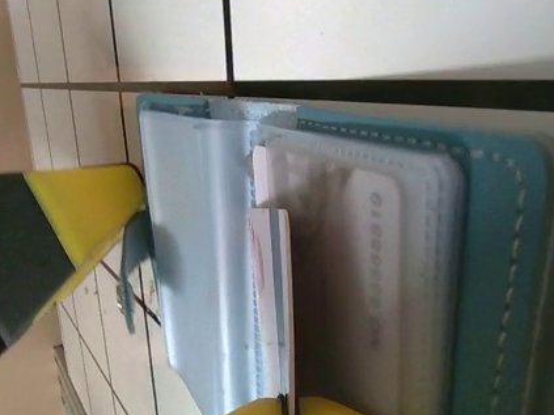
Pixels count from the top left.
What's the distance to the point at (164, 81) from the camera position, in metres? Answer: It's roughly 0.177 metres from the lens.
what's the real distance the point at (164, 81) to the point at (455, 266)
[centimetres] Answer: About 13.3 centimetres.
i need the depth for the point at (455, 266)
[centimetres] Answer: 7.1 centimetres, roughly.
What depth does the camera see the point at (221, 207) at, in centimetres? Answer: Estimated at 13.0 centimetres.
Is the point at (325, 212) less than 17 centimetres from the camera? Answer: Yes
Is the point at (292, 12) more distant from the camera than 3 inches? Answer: Yes
